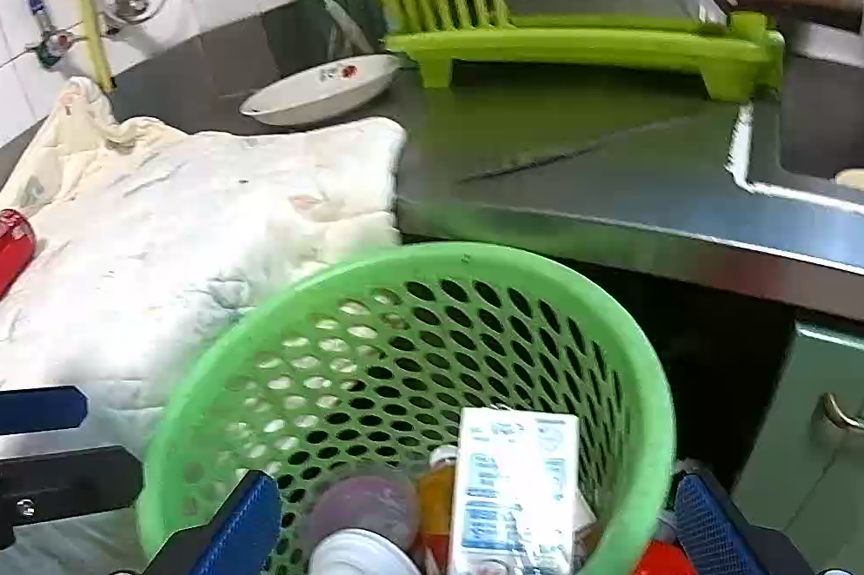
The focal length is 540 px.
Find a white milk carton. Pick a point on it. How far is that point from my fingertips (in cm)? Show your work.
Where the fingertips would meet: pixel (477, 478), depth ~ 12.9 cm
White milk carton: pixel (515, 505), depth ~ 27.0 cm
Forward = object depth - fingertip depth = 27.0 - 12.9 = 14.1 cm
Right of the fingertips ~ 2.1 cm
Down from the fingertips ~ 5.5 cm
Distance = sqrt(forward**2 + right**2 + down**2) = sqrt(14.1**2 + 2.1**2 + 5.5**2) = 15.3 cm
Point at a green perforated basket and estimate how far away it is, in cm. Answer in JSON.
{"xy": [189, 400], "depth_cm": 28.0}
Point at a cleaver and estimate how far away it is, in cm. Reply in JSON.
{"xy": [615, 1], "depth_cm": 36.1}
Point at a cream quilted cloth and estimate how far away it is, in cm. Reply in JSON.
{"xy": [189, 209], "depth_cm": 37.7}
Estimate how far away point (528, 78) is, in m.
0.50
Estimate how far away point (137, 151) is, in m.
0.58
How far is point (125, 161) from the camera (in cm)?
56.9
